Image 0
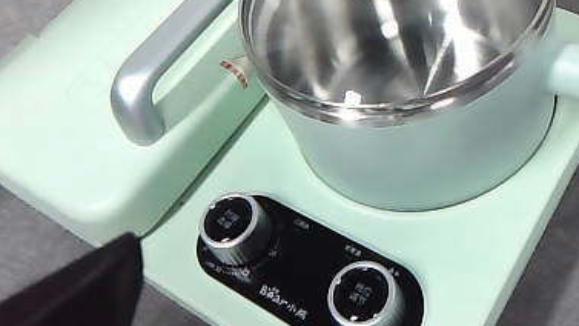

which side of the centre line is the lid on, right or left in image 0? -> right
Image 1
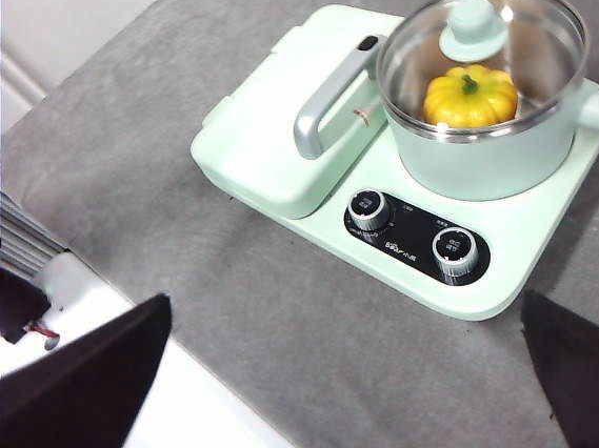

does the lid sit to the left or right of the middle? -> right
